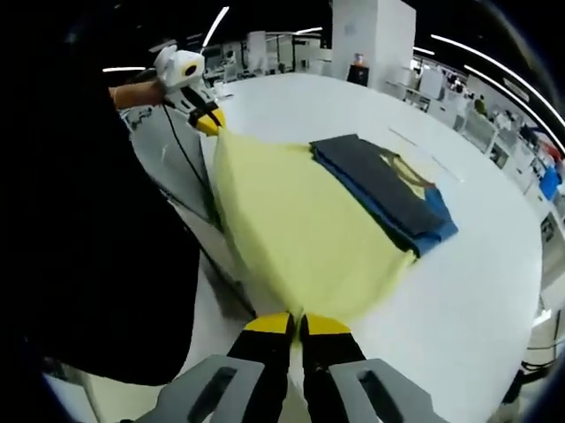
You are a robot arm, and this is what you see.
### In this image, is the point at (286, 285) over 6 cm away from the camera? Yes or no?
Yes

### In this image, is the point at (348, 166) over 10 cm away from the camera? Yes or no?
Yes

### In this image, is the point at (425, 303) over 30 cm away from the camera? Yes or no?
No

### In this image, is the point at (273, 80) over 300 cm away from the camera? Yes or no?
No

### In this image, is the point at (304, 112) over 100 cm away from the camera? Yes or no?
No

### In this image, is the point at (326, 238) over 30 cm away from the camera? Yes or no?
No

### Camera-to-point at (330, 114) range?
55.4 cm

